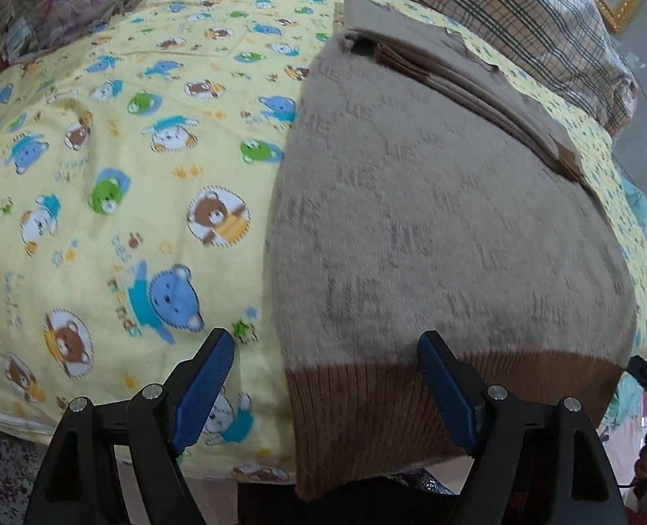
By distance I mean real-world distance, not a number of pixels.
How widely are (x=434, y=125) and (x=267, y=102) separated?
143mm

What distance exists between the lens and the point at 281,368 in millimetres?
119

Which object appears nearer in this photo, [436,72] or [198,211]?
[198,211]

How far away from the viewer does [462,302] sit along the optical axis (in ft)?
0.473

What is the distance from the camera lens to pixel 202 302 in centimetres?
11.7

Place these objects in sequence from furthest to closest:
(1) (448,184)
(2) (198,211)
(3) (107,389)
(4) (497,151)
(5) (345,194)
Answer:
(4) (497,151)
(1) (448,184)
(5) (345,194)
(2) (198,211)
(3) (107,389)

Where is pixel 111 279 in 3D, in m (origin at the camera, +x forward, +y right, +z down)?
(0.105, -0.096, 0.008)

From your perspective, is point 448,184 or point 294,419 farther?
point 448,184

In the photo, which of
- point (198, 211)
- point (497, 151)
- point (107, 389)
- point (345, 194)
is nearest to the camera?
point (107, 389)

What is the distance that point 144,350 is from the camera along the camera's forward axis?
0.335 feet

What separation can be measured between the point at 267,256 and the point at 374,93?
0.582ft

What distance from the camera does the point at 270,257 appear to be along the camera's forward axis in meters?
0.130

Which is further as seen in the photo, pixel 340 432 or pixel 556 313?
pixel 556 313

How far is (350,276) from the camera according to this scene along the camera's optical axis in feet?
0.439

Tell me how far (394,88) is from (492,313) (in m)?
0.215

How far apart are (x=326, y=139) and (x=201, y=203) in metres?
0.086

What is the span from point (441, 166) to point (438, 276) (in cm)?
9.4

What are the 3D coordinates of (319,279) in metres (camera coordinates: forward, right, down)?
(0.130, -0.002, 0.008)

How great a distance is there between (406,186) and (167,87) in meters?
0.190

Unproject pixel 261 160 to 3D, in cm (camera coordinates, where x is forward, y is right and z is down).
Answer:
(15.8, -3.6, -5.9)

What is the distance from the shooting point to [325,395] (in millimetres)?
115

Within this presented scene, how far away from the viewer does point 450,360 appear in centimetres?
9.1

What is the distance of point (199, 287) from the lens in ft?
0.390
